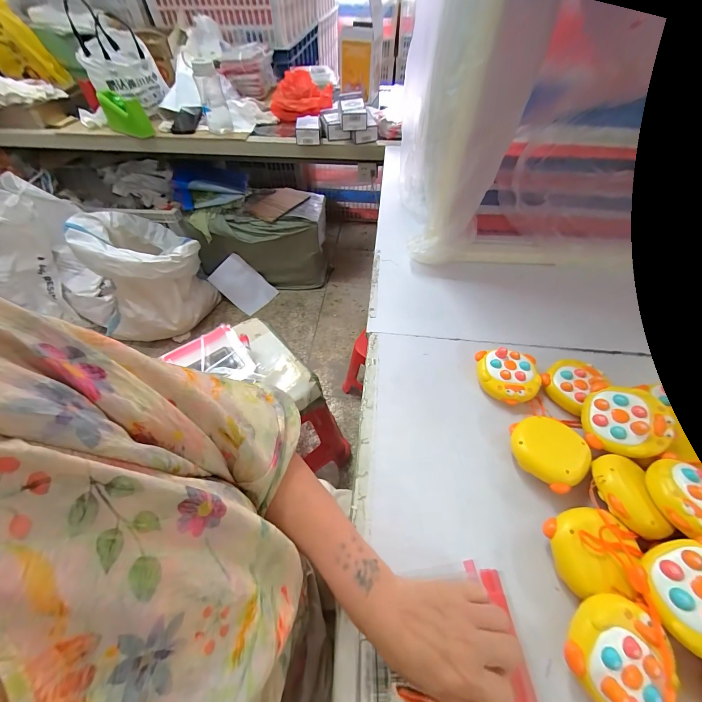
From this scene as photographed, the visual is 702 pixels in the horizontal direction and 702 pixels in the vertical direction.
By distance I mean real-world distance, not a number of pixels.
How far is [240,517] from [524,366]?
1.364 feet

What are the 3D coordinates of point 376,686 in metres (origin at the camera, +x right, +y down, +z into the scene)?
(0.023, 0.305, 0.275)

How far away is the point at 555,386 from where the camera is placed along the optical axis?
43.3cm

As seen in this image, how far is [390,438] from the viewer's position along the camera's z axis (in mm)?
416

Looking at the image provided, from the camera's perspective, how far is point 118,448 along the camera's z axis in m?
0.181

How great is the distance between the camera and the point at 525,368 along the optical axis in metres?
0.445

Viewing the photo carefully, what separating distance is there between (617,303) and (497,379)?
31.9 centimetres

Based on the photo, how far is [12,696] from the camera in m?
0.122

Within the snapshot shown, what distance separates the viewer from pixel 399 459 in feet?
1.310

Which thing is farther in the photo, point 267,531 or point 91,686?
point 267,531

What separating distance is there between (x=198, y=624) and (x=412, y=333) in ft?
1.449

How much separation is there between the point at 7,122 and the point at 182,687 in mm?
1896

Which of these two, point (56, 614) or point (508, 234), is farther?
point (508, 234)

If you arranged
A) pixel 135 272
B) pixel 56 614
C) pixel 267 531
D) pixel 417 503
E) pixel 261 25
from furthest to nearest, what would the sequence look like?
pixel 261 25 → pixel 135 272 → pixel 417 503 → pixel 267 531 → pixel 56 614

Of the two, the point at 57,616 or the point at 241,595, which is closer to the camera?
the point at 57,616

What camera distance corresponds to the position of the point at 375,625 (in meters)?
0.269

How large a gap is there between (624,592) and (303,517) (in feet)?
1.043

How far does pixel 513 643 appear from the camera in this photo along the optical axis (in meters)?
0.261

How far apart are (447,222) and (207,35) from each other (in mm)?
1552

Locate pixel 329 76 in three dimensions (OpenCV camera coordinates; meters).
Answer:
(-0.093, -1.174, 1.291)

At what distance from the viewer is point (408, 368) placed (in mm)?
483

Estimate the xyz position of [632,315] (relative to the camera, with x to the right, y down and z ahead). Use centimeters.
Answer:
(49.5, -6.3, 53.0)

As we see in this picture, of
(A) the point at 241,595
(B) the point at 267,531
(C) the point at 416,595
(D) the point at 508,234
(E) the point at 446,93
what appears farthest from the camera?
(D) the point at 508,234
